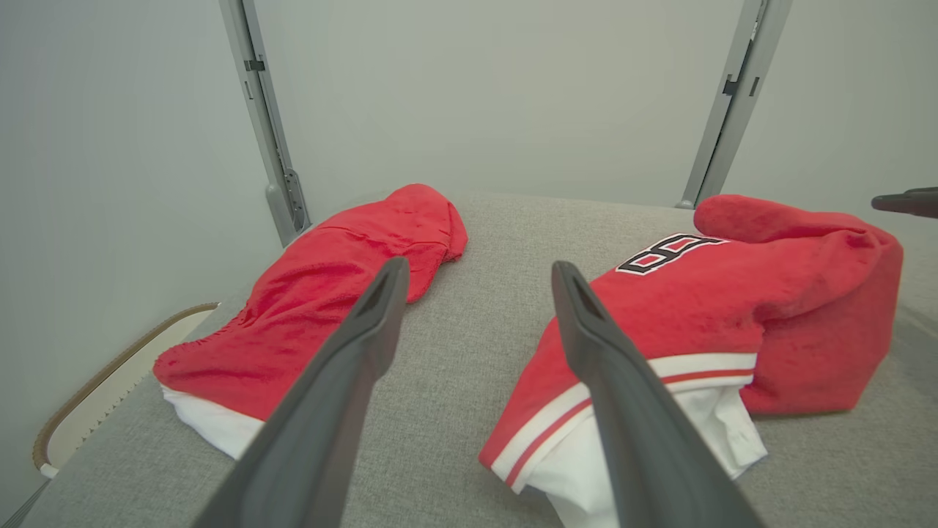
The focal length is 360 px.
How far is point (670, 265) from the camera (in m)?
0.23
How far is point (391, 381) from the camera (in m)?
0.23
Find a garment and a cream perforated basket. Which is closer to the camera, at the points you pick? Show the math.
Garment: at (226, 375), depth ~ 21.6 cm
Cream perforated basket: at (86, 409), depth ~ 44.6 cm
Depths: 21.6 < 44.6
Answer: garment
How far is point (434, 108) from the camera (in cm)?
78.6
